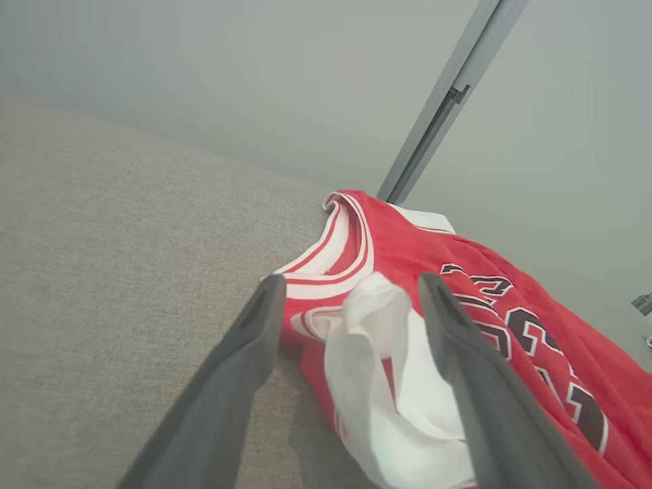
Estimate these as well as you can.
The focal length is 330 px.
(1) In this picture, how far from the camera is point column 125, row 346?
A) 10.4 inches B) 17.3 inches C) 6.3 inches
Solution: C
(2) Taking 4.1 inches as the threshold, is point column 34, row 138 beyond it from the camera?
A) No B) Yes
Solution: B
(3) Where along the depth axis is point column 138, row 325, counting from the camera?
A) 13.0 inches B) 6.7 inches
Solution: B
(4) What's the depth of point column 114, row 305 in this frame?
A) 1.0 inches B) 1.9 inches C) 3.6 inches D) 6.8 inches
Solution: D
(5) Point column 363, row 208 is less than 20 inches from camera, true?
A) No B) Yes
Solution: B
